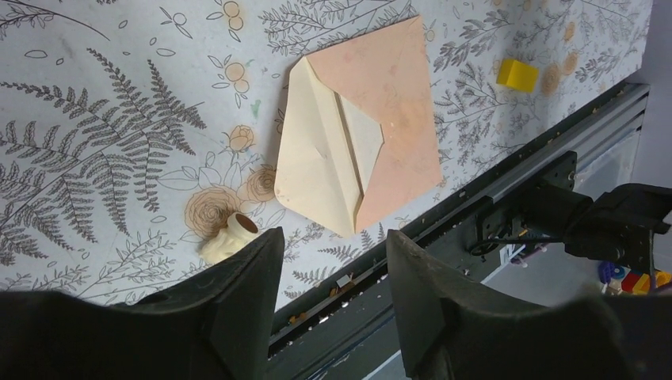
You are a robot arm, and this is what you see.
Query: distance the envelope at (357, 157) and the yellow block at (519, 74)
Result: The distance is about 207 mm.
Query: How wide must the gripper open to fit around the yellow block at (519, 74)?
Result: About 25 mm, judging by the image.
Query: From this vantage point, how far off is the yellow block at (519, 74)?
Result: I'd say 354 mm.
